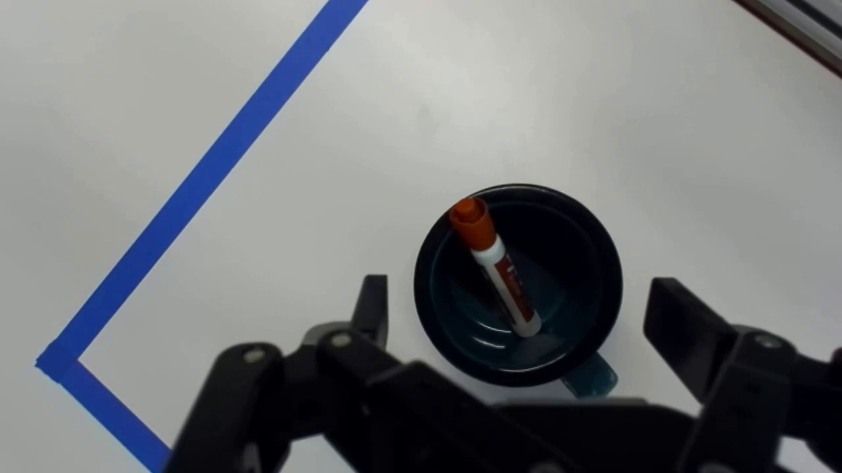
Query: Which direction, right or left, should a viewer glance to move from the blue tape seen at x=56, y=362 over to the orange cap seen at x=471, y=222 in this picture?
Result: Right
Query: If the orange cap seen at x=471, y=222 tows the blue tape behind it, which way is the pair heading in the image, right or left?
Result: Right
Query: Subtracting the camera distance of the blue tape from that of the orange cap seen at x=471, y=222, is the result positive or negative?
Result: Negative
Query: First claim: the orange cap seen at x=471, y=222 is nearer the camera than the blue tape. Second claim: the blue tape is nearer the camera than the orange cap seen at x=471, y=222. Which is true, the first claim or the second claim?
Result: The first claim
